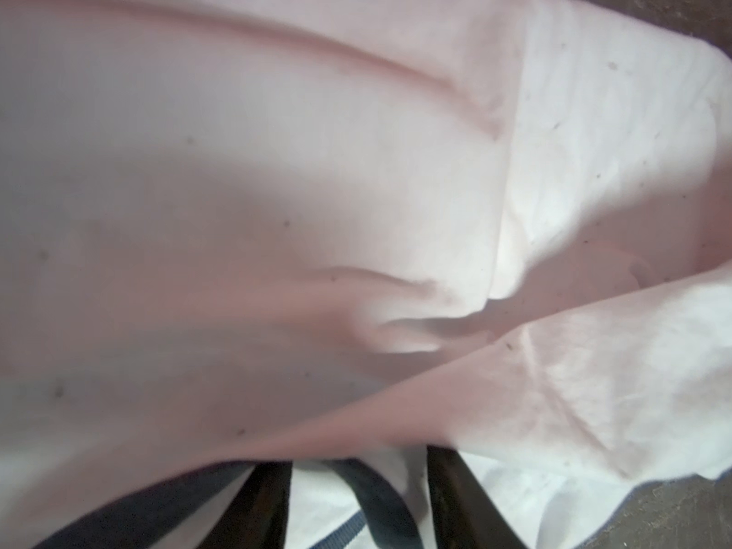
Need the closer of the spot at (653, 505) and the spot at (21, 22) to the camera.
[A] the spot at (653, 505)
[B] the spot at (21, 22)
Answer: B
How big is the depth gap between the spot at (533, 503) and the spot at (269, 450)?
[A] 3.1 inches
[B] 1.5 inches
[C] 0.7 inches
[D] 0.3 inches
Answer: B
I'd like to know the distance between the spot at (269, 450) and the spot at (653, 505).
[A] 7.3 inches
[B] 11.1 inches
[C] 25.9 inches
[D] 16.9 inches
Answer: B
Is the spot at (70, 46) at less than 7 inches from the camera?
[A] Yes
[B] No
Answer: A
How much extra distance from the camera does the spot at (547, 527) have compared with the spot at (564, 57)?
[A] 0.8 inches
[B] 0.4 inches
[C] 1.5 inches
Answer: C
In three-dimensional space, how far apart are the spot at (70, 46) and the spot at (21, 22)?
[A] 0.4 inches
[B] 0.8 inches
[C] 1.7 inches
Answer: A
